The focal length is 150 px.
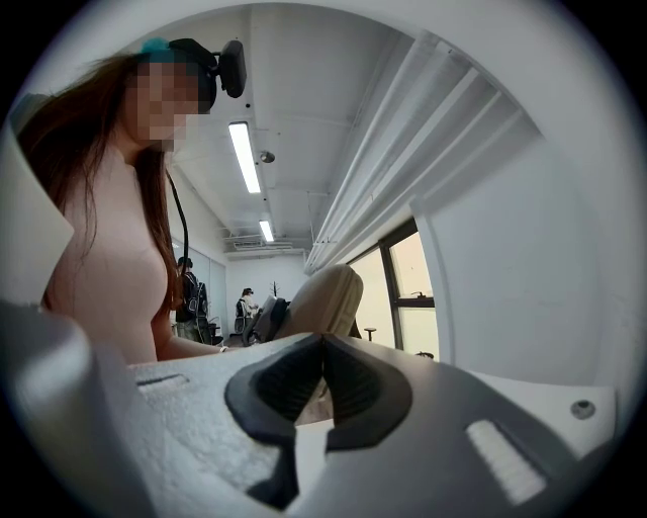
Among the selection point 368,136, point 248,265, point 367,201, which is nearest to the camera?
point 368,136

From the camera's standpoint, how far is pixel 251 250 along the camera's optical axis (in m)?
5.217

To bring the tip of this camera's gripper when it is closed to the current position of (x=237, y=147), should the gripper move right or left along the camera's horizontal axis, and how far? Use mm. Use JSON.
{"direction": "left", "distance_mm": 1061}

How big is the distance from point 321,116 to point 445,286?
97.10 inches

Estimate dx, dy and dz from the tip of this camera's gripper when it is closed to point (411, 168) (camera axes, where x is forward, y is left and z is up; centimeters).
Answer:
(94.3, -72.7, 79.2)

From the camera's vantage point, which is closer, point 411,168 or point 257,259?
point 411,168

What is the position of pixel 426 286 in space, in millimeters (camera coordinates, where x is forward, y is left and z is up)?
(1471, -1108, -313)

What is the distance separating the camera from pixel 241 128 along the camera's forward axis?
49.17 inches

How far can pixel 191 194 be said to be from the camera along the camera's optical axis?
2.802m

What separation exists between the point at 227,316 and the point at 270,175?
473.9 cm

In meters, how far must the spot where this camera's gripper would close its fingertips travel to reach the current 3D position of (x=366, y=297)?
2.995

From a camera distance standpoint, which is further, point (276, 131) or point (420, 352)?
point (276, 131)

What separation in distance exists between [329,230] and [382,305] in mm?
1483

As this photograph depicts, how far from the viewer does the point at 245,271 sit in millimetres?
5190

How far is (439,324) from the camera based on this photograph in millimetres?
953

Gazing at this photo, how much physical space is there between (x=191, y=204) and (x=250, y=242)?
2519 mm

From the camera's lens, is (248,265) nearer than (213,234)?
No

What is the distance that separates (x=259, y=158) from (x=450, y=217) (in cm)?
280.5

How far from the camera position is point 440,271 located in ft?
3.173

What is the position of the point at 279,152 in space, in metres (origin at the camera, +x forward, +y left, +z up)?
(2.182, 0.746, 1.758)

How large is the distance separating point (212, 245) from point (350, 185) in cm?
464.5

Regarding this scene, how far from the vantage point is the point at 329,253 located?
3.522 meters

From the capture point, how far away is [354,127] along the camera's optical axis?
179.7cm

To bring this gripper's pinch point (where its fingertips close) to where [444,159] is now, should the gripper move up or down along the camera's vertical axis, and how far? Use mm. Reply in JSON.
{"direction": "up", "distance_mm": 753}

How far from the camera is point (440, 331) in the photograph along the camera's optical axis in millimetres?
936

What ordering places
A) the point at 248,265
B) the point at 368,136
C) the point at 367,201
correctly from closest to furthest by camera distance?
the point at 368,136 → the point at 367,201 → the point at 248,265

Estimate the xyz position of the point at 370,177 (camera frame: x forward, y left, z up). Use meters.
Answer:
(1.167, -0.387, 0.678)
